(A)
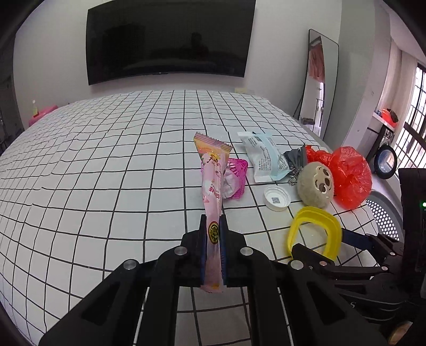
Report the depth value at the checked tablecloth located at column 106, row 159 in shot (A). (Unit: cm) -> 24.4cm.
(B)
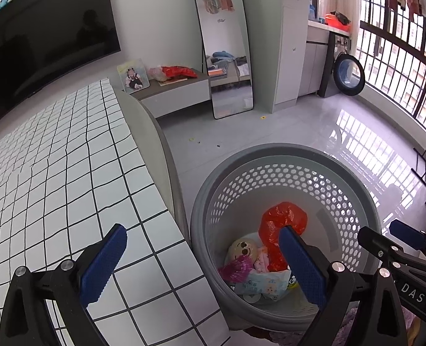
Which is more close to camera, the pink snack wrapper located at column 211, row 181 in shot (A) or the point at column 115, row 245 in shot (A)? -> The pink snack wrapper located at column 211, row 181 in shot (A).
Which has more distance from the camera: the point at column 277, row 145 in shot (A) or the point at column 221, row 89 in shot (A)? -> The point at column 221, row 89 in shot (A).
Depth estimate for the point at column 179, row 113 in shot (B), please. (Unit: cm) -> 164.0cm.
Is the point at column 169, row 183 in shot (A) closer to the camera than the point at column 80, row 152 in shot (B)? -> Yep.
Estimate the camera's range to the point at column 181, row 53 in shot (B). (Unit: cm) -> 126.5cm.
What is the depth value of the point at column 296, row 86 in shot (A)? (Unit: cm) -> 126.5cm.
